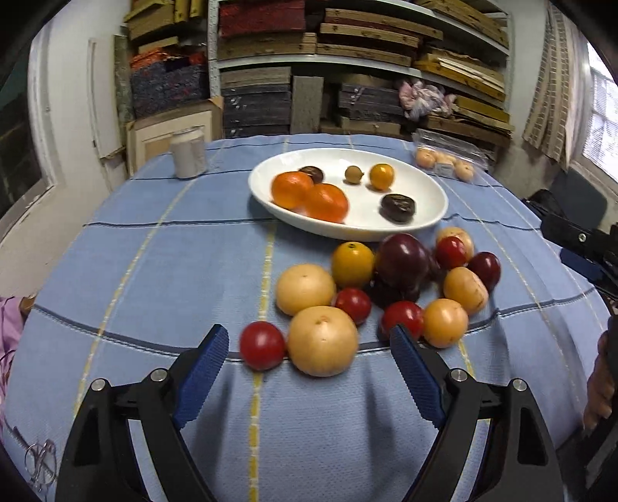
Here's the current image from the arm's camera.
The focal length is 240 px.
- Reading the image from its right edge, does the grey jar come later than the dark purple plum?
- yes
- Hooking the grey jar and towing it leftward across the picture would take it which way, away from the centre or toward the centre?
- away from the centre
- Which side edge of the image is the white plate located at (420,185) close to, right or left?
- right
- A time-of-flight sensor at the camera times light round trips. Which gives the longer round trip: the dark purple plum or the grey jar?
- the grey jar
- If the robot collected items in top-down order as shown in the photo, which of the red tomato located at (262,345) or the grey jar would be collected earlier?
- the grey jar
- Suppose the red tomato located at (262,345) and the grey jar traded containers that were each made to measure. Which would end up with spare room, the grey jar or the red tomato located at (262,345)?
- the red tomato
